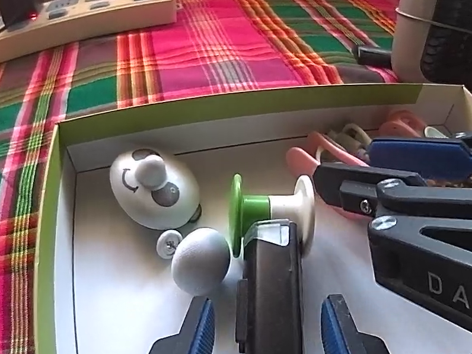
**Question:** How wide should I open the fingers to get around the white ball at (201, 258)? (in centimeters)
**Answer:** about 2.1 centimeters

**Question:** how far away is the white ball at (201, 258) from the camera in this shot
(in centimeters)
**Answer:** about 12.8 centimeters

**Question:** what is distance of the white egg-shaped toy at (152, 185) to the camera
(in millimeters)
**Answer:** about 146 millimeters

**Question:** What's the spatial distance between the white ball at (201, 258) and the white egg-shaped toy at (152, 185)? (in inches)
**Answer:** about 1.6 inches

